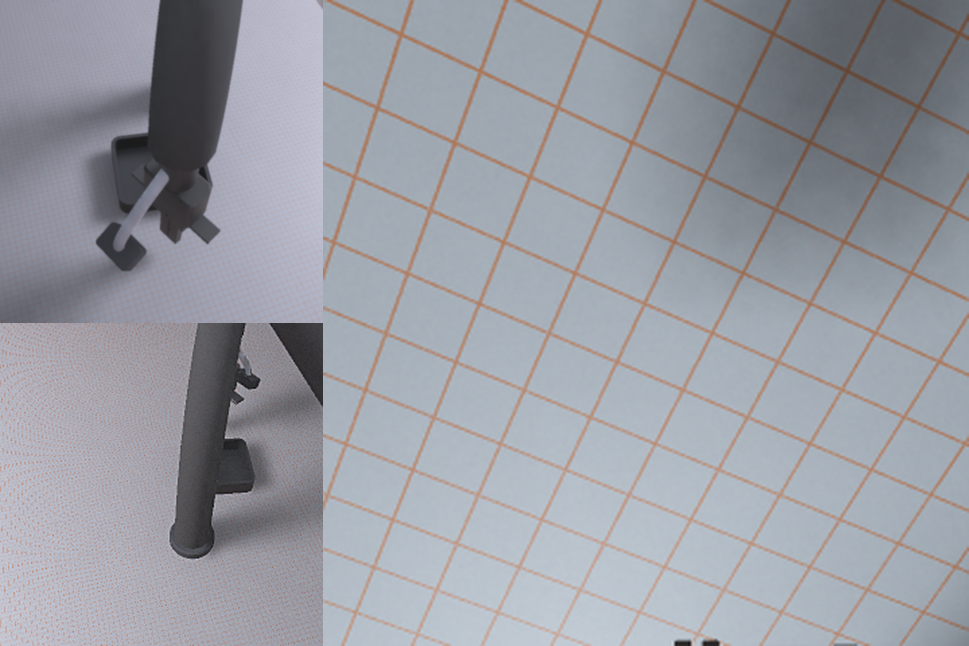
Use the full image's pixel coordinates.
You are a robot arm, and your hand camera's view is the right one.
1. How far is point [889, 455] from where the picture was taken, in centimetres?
approximately 13 cm
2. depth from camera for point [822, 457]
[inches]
approximately 5 in
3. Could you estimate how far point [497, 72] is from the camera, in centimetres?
approximately 11 cm
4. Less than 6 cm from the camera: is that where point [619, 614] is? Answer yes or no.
no
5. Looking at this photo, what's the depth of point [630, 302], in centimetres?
approximately 12 cm
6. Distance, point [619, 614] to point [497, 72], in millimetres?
approximately 78 mm
